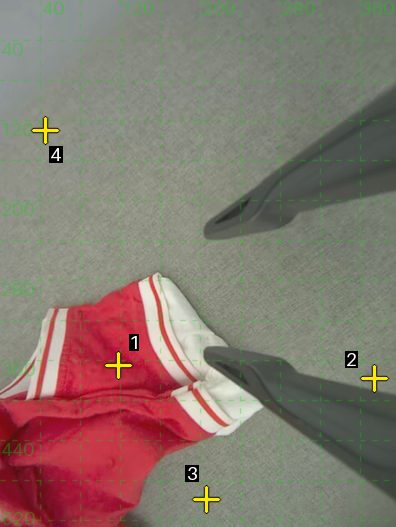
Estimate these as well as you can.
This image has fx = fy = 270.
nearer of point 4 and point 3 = point 3
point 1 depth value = 180 millimeters
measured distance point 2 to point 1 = 183 millimeters
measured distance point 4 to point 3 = 339 millimeters
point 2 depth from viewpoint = 185 millimeters
